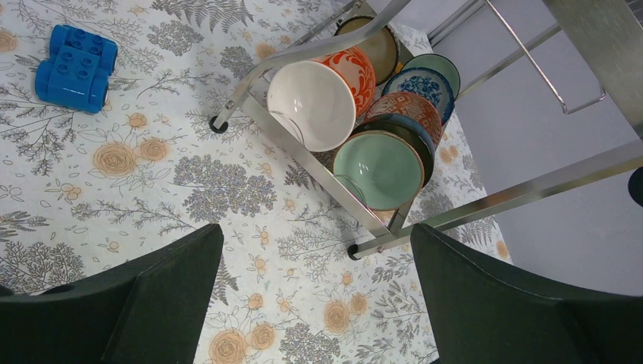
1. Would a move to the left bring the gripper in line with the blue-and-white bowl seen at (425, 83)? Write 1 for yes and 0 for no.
0
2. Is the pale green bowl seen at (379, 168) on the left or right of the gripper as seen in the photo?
right
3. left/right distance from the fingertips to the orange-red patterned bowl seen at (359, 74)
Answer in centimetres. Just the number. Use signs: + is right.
+4.9
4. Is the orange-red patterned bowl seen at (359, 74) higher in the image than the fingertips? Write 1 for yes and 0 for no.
1
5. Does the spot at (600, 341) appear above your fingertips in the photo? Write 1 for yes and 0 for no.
0
